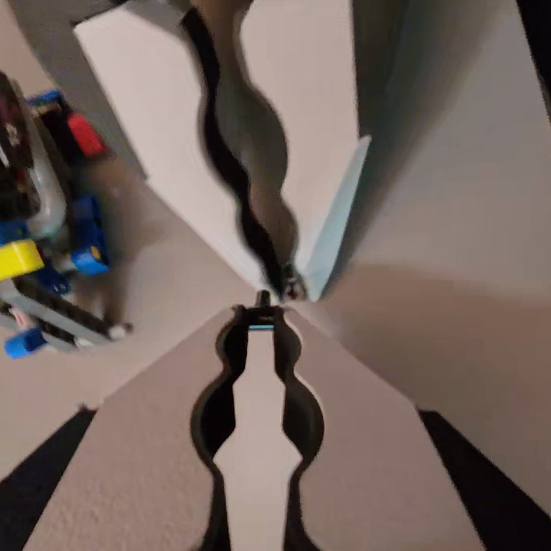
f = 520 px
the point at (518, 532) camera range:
70 millimetres
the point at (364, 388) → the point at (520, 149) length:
114 millimetres
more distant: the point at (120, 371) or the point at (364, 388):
the point at (120, 371)
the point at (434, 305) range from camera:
181 millimetres
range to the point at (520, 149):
177 millimetres
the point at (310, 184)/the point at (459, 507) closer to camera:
the point at (459, 507)
